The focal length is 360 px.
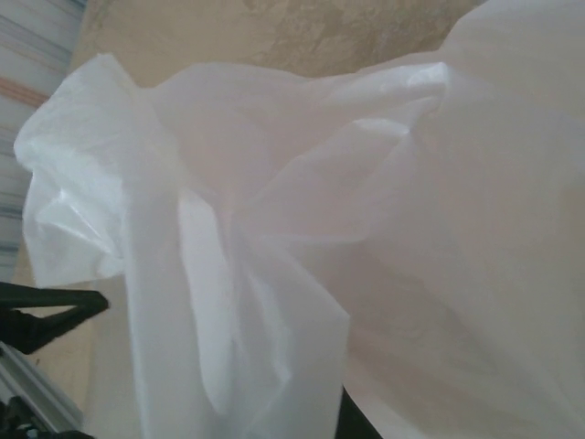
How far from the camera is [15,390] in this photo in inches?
20.39

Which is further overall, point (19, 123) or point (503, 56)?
point (19, 123)

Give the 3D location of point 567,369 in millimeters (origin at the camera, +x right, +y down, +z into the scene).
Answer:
(155, 85, 200)

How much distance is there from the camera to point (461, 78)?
0.832 feet

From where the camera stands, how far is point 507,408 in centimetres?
21.1

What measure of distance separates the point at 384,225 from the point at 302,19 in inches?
9.22

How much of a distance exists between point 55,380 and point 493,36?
0.643 metres

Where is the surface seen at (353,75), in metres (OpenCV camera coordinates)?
(0.055, -0.124, 0.314)

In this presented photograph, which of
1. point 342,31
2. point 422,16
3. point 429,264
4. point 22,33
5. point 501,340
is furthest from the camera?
point 22,33

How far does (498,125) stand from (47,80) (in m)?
0.793

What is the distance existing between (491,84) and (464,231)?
4.15 inches

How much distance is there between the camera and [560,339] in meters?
0.204

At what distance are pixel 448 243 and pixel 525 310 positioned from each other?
58mm

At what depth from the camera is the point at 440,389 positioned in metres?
0.222

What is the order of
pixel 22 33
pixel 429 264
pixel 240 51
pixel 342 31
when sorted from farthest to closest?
pixel 22 33 → pixel 240 51 → pixel 342 31 → pixel 429 264

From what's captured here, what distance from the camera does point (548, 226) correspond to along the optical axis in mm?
216

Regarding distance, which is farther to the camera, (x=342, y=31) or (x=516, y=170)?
(x=342, y=31)

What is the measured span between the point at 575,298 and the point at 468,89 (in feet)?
0.492

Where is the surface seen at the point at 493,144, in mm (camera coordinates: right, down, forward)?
(139, -49, 244)

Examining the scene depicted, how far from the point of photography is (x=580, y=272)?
20.6cm

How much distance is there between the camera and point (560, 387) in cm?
19.9

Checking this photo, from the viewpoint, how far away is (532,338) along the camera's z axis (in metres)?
0.209
